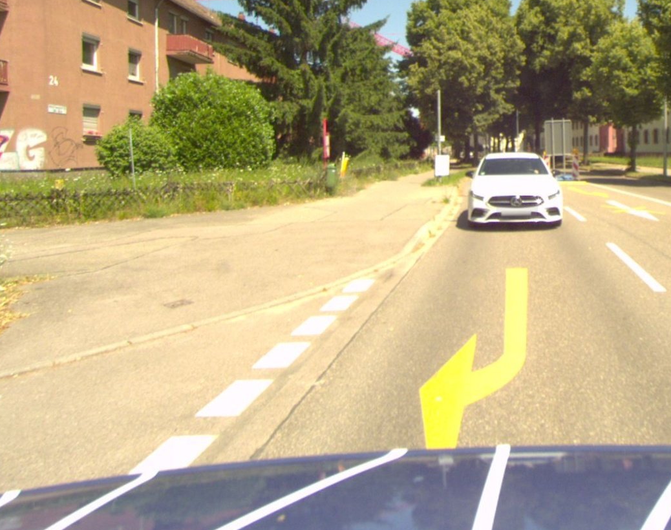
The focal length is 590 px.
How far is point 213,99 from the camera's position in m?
26.4

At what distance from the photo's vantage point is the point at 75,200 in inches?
572

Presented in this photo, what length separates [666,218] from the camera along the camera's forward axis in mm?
12084

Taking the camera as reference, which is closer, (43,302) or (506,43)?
(43,302)

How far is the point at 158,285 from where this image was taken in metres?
8.00

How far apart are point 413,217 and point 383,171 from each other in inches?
658

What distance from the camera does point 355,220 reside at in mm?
12853

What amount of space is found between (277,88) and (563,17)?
89.4 ft

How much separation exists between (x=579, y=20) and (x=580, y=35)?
260 cm

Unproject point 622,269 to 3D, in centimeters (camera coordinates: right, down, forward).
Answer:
(371, 15, 716)

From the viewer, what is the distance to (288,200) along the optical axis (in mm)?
16927

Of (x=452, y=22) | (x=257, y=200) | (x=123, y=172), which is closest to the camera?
(x=257, y=200)

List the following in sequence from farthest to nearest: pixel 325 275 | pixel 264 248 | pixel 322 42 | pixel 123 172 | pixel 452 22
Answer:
1. pixel 452 22
2. pixel 322 42
3. pixel 123 172
4. pixel 264 248
5. pixel 325 275

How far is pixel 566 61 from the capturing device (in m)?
44.5

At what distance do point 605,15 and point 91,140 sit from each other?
107ft

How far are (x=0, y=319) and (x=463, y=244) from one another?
19.7ft

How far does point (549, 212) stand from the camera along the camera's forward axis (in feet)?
34.1

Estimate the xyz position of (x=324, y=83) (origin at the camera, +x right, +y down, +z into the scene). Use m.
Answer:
(-0.39, -8.19, 26.96)

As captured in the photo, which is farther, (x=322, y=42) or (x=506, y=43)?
(x=506, y=43)

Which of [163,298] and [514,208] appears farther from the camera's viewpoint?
[514,208]

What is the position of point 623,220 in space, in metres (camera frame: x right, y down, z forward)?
(6.23, -0.83, 11.81)

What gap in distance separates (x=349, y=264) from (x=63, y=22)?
20527 mm

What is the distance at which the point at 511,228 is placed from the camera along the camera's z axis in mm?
11326
